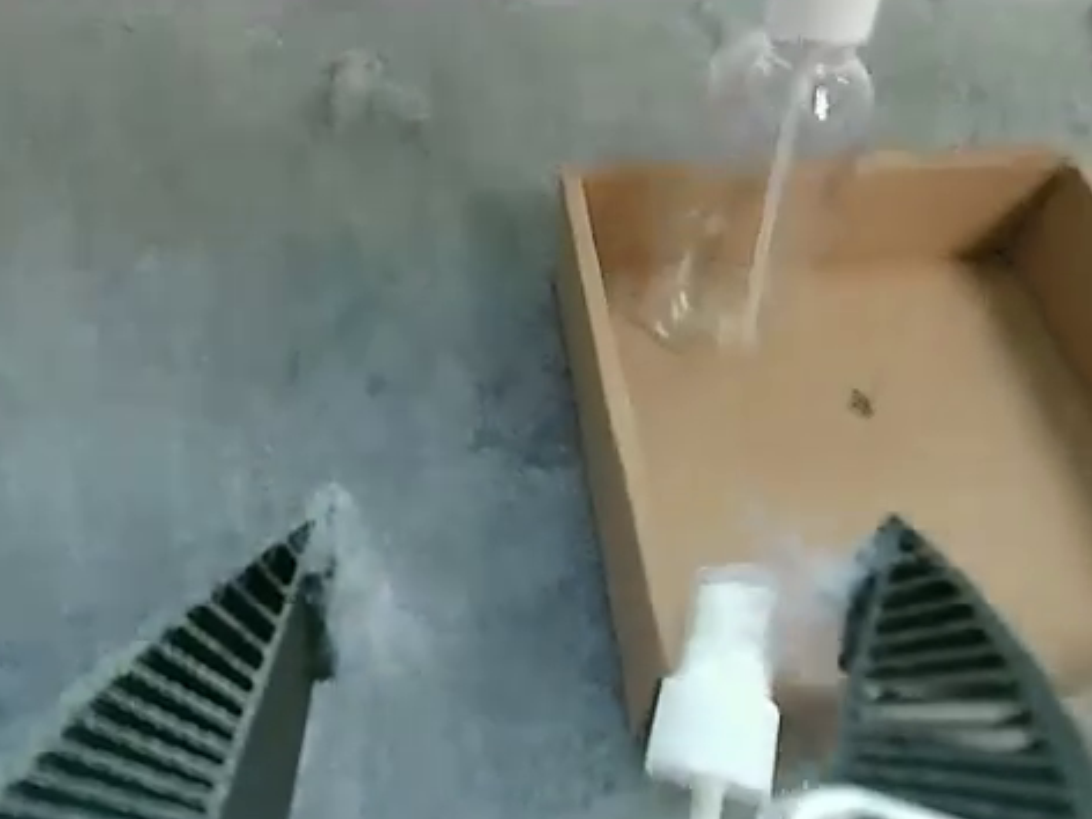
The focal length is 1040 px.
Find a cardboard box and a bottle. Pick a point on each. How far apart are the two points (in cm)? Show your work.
Cardboard box: pixel (965, 294), depth ≈ 31.8 cm
Bottle: pixel (792, 98), depth ≈ 25.6 cm
Difference across the image ≈ 8.7 cm
Depth difference = 31.8 - 25.6 = 6.2 cm
Total distance = √(difference across the image² + depth difference²) = √(8.7² + 6.2²) = 10.7 cm
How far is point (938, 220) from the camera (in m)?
0.32
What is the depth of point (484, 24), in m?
0.40
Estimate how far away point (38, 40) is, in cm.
39.5
